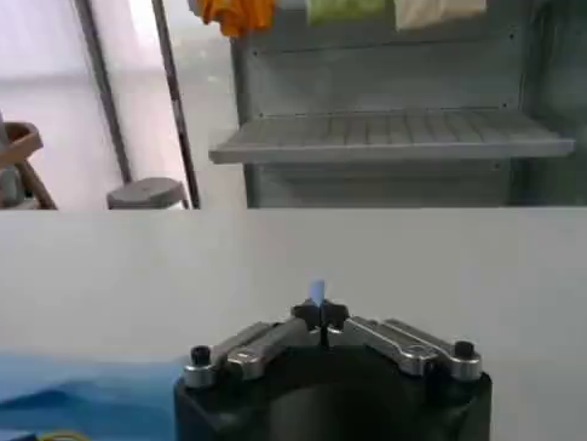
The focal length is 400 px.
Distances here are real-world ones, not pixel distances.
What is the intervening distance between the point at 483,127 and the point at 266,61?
71.2 centimetres

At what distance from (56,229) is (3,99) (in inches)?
70.34

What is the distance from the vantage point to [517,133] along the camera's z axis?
998 millimetres

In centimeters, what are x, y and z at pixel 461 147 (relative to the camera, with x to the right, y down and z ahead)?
(40.6, -17.6, 95.2)

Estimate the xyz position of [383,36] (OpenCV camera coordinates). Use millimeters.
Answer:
(276, -563, 1225)

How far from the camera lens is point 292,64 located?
1319 millimetres

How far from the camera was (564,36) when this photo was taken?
3.386 ft

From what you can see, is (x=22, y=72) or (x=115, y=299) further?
(x=22, y=72)

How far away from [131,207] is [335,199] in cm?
77.2

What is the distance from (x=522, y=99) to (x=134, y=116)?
4.930ft

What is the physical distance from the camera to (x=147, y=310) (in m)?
0.356

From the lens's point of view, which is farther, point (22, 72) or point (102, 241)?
point (22, 72)

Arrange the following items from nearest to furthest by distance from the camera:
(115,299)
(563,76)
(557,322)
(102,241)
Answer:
(557,322) → (115,299) → (102,241) → (563,76)

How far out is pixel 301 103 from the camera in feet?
4.482

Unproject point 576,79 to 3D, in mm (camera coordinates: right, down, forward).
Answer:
(690, -343, 944)

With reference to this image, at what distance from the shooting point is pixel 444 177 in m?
1.331

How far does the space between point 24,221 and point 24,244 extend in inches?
3.61

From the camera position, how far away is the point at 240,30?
95.7 cm

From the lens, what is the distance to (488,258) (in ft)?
1.246

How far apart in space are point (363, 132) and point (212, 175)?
791mm

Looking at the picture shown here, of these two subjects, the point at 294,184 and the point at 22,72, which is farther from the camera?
the point at 22,72

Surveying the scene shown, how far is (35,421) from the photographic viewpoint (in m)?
0.259

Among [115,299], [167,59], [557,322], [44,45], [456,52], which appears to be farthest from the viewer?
[44,45]
